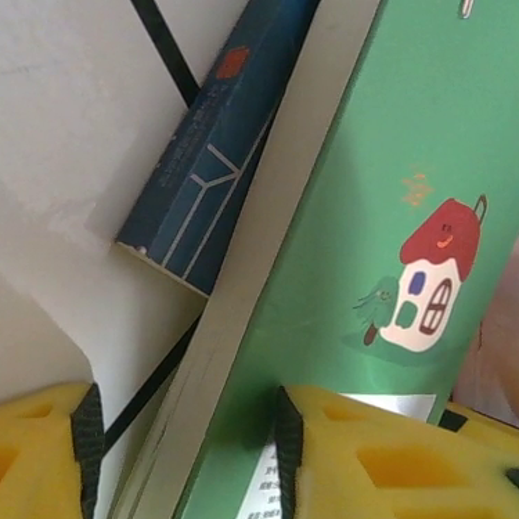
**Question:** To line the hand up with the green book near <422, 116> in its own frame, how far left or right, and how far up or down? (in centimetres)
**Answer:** right by 4.1 cm / up by 4.5 cm

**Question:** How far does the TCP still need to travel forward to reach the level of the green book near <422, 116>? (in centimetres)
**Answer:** 2.4 cm

